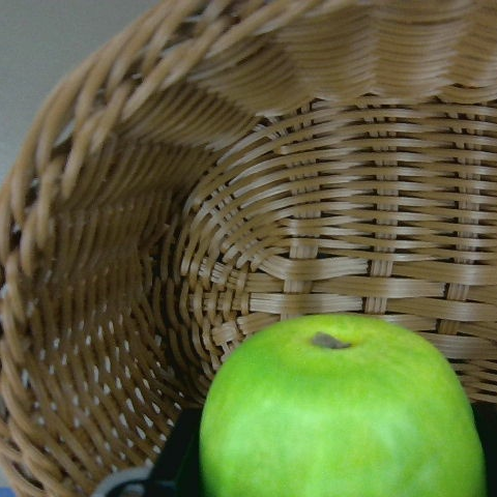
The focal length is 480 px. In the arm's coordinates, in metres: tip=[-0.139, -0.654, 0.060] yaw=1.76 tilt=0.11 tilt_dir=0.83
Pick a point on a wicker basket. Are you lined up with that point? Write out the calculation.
Wicker basket: at (254, 163)
Going straight down, the gripper lands at: (319, 360)
Gap right in the image ~ -0.024 m
Gap up in the image ~ 0.084 m
Image right, in the arm's axes = (cos(yaw), sin(yaw)) = (cos(1.76), sin(1.76)) = (-0.188, 0.982)
Image up, in the arm's axes = (-sin(yaw), cos(yaw)) = (-0.982, -0.188)
Move = gap right * image right + gap up * image up = -0.024 * (-0.188, 0.982) + 0.084 * (-0.982, -0.188) = (-0.078, -0.039) m
Goal = tip + move = (-0.139, -0.654) + (-0.078, -0.039) = (-0.217, -0.693) m
Length of the move = sqrt((-0.078)**2 + (-0.039)**2) = 0.087 m
Lined up (within 0.02 m)? 0.087 >= 0.02, so no
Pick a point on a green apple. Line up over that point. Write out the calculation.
Green apple: at (330, 404)
Going straight down, the gripper lands at: (319, 360)
Gap right in the image ~ -0.005 m (as if seen from straight overhead; perspective puts the point's pixel right of the landing spot)
Gap up in the image ~ 0.025 m (as if seen from straight overhead; perspective puts the point's pixel below the landing spot)
Image right, in the arm's axes = (cos(yaw), sin(yaw)) = (cos(1.76), sin(1.76)) = (-0.188, 0.982)
Image up, in the arm's axes = (-sin(yaw), cos(yaw)) = (-0.982, -0.188)
Move = gap right * image right + gap up * image up = -0.005 * (-0.188, 0.982) + 0.025 * (-0.982, -0.188) = (-0.024, -0.010) m
Goal = tip + move = (-0.139, -0.654) + (-0.024, -0.010) = (-0.163, -0.664) m
Length of the move = sqrt((-0.024)**2 + (-0.010)**2) = 0.026 m
Lined up to begin with (within 0.02 m)? 0.026 >= 0.02, so no
